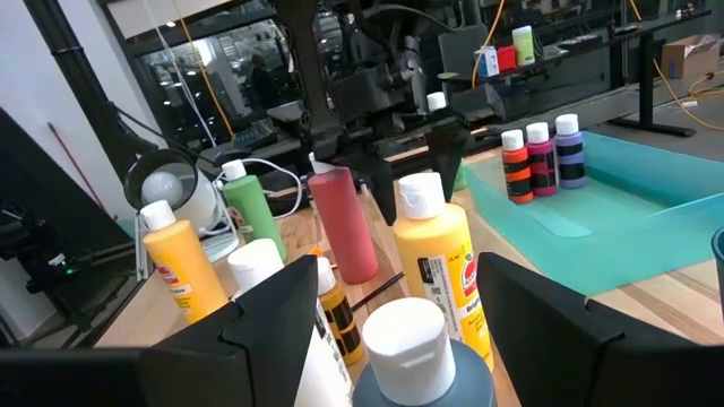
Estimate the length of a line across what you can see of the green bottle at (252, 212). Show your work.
True size ~ 4.6 cm
Edge pixels: (236, 219), (267, 207)
Size in the image = sqrt((267 - 236)**2 + (219 - 207)**2) = 33 px
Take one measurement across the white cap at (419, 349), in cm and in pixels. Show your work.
True size ~ 2.8 cm
Edge pixels: (370, 362), (449, 342)
Size in the image = sqrt((449 - 370)**2 + (362 - 342)**2) = 81 px
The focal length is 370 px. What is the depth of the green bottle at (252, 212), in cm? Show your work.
Depth = focal length * true size / size in the image = 370 * 4.6 / 33 = 51.6 cm
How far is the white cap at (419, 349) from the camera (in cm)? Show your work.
Depth = focal length * true size / size in the image = 370 * 2.8 / 81 = 12.8 cm
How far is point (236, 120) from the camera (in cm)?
385.7
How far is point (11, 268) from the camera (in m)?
2.69
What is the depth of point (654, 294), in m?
0.31
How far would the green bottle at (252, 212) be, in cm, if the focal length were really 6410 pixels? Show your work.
Depth = focal length * true size / size in the image = 6410 * 4.6 / 33 = 893.5 cm
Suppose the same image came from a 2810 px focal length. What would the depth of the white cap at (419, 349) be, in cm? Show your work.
Depth = focal length * true size / size in the image = 2810 * 2.8 / 81 = 97.1 cm
